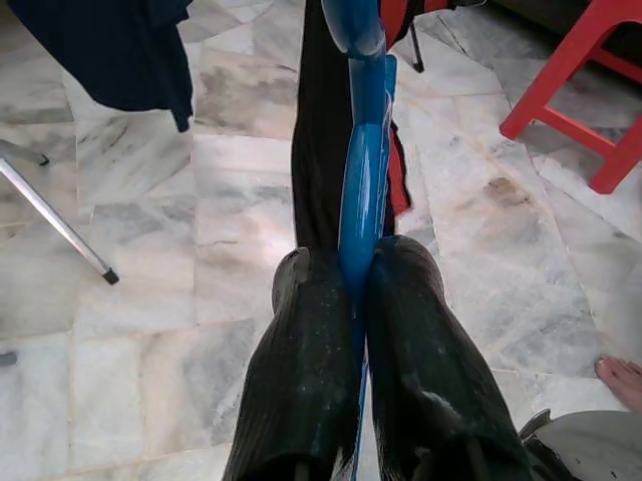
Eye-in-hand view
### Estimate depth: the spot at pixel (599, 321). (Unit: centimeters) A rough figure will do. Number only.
97

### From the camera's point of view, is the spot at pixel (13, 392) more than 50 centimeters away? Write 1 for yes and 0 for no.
1

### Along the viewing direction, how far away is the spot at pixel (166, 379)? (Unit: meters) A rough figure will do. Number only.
0.88

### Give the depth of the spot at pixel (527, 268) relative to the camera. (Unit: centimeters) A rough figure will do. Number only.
103

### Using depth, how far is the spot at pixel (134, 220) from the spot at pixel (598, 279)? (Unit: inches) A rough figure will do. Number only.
47

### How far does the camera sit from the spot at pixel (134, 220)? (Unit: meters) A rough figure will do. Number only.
1.06

